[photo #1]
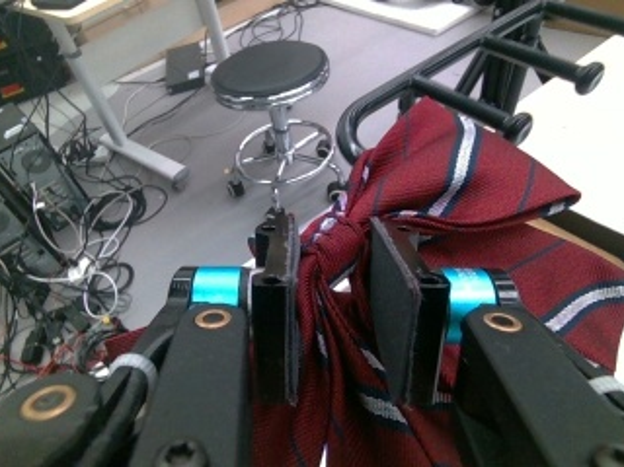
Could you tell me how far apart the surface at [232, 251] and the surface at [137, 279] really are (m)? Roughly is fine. 0.3 metres.
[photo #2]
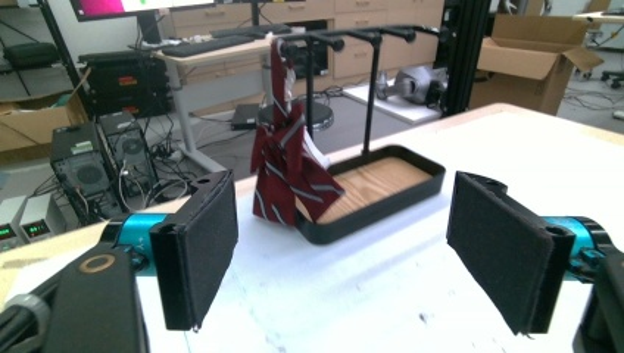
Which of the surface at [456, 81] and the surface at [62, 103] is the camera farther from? The surface at [62, 103].
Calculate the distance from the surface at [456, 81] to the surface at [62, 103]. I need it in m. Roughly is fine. 2.3 metres.
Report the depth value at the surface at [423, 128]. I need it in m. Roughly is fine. 0.6 metres.
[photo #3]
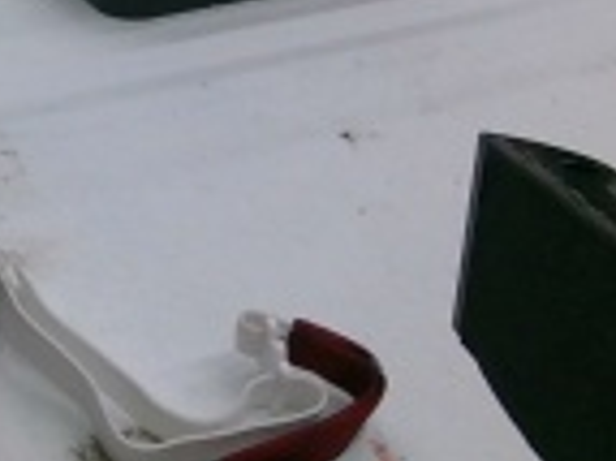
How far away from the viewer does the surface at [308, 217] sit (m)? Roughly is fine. 0.3 metres.
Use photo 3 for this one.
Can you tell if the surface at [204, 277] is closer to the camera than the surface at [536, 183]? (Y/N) N.
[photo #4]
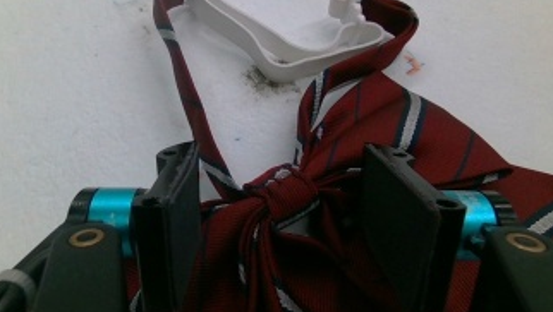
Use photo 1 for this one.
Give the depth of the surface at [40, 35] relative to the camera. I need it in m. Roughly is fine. 2.1 metres.
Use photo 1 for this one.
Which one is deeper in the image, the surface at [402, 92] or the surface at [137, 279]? The surface at [137, 279].
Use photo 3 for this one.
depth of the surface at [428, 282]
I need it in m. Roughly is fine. 0.3 metres.
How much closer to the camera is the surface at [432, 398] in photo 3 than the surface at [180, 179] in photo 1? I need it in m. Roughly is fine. 1.3 metres.
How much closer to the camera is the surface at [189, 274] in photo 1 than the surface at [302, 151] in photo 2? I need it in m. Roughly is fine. 0.2 metres.
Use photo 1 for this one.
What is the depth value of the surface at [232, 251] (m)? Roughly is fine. 1.3 metres.
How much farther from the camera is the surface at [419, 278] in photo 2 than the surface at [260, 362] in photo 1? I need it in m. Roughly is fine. 0.2 metres.
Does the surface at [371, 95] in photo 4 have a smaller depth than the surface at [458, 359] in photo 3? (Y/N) Y.
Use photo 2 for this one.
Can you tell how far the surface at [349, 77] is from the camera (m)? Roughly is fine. 3.1 metres.
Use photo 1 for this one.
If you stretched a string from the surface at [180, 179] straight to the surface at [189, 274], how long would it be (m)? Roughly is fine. 1.5 metres.
